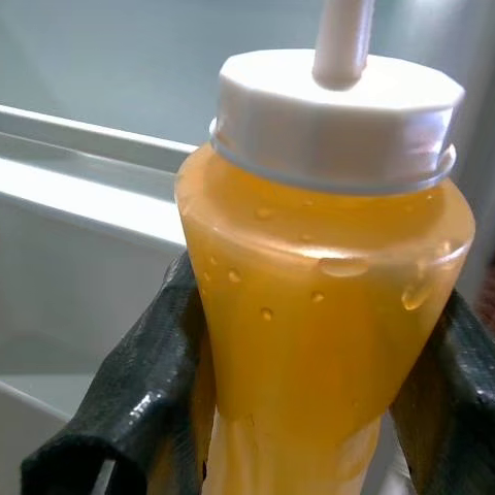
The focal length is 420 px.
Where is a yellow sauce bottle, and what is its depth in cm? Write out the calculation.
Location: (314, 200)
Endpoints: (192, 260), (473, 236)
Size in pixels = √((473 - 192)² + (260 - 236)²) = 282 px
True size ≈ 4.3 cm
Depth = focal length · true size / size in pixels = 420 · 4.3 / 282 = 6.4 cm
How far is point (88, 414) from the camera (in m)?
0.056
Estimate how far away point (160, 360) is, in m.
0.059
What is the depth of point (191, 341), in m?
0.062
